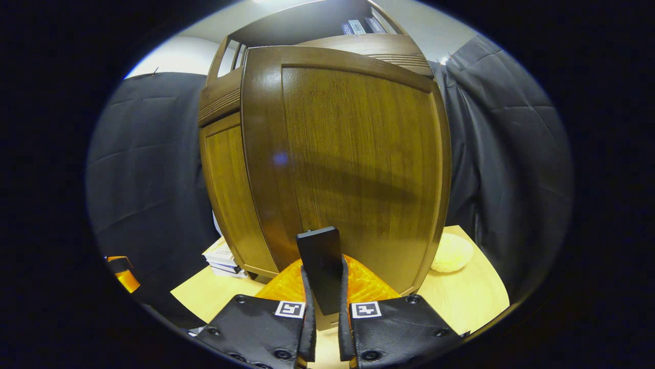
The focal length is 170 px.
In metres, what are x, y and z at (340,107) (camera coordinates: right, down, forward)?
(0.010, -0.078, 0.123)

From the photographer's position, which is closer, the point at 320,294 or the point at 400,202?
the point at 320,294

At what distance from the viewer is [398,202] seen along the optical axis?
14.6 cm

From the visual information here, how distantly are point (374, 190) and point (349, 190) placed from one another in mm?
23

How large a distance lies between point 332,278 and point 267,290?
0.050 m

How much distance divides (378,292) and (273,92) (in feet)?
0.508

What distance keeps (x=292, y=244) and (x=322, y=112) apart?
0.120 metres

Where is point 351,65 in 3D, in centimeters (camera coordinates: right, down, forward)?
(1.9, -11.4, 9.8)

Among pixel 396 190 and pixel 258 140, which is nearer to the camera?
pixel 258 140

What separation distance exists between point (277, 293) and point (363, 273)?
0.056 metres

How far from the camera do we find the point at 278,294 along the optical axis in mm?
69

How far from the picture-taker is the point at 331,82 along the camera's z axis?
0.114 metres

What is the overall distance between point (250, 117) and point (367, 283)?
138 mm

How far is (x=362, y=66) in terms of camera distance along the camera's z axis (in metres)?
0.100

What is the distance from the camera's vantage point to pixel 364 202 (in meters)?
0.138

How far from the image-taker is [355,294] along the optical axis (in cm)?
7.1

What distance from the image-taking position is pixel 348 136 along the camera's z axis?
0.120m

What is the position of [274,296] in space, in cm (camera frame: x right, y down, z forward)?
(-2.9, 6.6, 6.7)

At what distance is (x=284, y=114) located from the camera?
98 mm

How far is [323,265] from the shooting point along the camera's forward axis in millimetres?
101

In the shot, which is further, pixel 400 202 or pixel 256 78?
pixel 400 202
